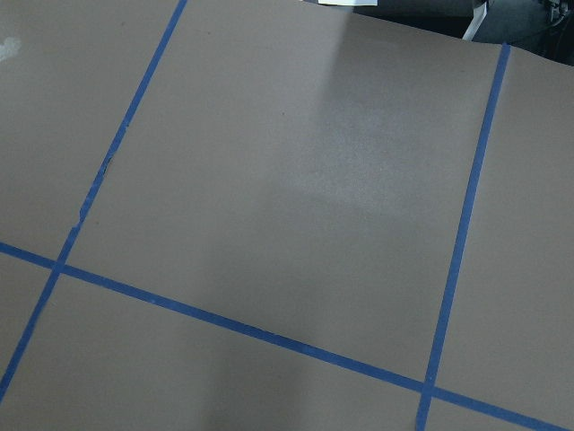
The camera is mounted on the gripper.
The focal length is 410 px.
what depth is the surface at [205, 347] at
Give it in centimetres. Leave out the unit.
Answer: 41.9
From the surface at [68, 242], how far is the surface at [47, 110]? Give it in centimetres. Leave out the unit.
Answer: 16.7
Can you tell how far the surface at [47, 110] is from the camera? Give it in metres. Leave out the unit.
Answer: 0.495
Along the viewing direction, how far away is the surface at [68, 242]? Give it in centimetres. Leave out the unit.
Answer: 45.2
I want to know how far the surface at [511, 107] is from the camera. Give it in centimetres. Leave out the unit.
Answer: 47.6
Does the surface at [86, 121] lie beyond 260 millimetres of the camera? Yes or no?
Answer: Yes
